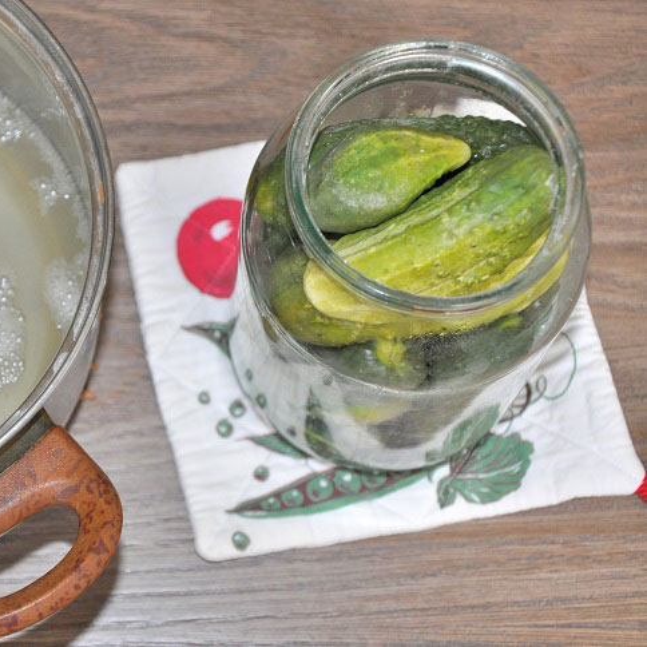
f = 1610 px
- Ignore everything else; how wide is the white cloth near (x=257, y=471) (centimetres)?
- around 20 cm
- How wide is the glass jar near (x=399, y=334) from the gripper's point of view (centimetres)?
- around 11 cm
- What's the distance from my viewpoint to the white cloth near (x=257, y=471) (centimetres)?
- around 62 cm
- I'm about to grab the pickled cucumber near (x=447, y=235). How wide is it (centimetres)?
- around 4 cm
